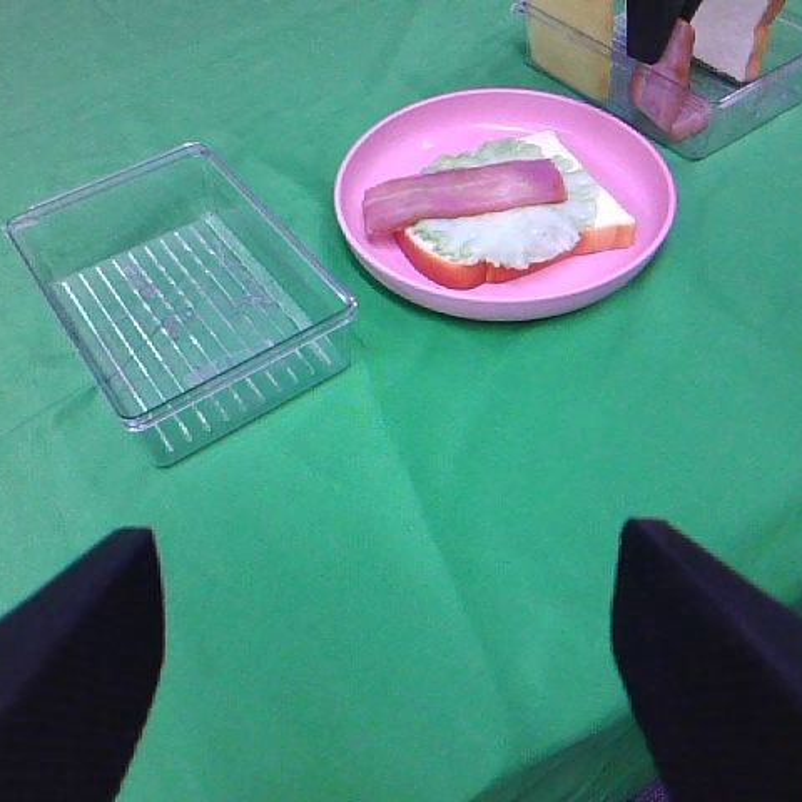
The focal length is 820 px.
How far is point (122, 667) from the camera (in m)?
0.104
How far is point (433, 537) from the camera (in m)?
0.395
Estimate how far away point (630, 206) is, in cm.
52.9
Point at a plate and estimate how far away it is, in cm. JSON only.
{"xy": [445, 124], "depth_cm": 58.3}
